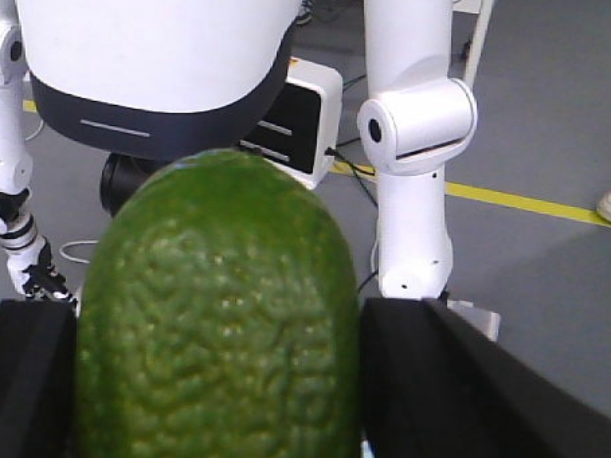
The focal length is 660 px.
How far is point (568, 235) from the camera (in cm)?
178.1
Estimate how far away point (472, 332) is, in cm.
10.3
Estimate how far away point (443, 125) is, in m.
0.649
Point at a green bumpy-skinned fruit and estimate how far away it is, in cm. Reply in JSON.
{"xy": [216, 355], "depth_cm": 9.5}
